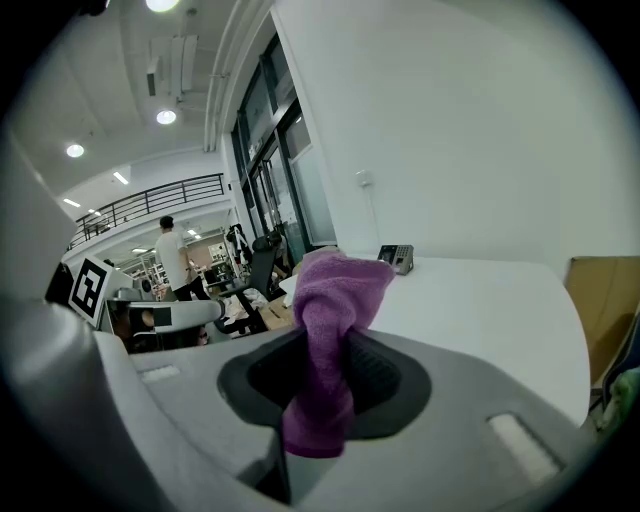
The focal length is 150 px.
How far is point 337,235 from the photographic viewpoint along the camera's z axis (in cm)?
123.7

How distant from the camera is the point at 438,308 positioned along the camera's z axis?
13.22 inches

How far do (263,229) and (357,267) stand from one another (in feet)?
11.538

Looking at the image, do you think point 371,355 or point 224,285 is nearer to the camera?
point 371,355

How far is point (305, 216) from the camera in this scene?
2107mm

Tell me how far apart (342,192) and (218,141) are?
18.518 ft

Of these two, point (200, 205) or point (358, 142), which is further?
point (200, 205)

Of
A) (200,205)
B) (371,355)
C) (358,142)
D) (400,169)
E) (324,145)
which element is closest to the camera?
(371,355)

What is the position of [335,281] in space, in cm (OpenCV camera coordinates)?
(1.0, 1.9, 10.0)

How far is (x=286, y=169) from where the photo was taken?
1.932 meters

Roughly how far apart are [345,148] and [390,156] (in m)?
0.342

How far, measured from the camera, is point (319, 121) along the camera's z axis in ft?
3.197

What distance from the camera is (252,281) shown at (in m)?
1.568

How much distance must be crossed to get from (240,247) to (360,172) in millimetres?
3726

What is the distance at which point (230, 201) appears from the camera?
4555 mm

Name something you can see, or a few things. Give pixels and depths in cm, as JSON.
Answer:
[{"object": "cloth", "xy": [330, 341], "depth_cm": 8.9}]

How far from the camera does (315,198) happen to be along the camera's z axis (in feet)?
6.080

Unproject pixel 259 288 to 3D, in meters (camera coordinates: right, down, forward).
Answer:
(-0.619, 0.353, 1.437)
